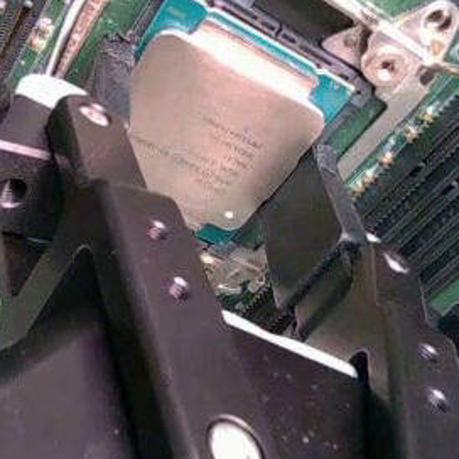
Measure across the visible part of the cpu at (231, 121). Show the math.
True size: about 4.5 cm
Edges: (140, 43), (290, 172)
Size in the image = sqrt((290 - 140)^2 + (172 - 43)^2) = 198 px
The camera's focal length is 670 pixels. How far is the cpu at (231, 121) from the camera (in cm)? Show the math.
Distance = focal length * true size / size in the image = 670 * 4.5 / 198 = 15.2 cm
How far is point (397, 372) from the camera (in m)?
0.09
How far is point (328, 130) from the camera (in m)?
0.15
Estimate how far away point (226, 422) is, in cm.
6.3
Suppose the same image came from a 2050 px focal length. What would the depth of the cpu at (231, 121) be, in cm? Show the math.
Distance = focal length * true size / size in the image = 2050 * 4.5 / 198 = 46.6 cm
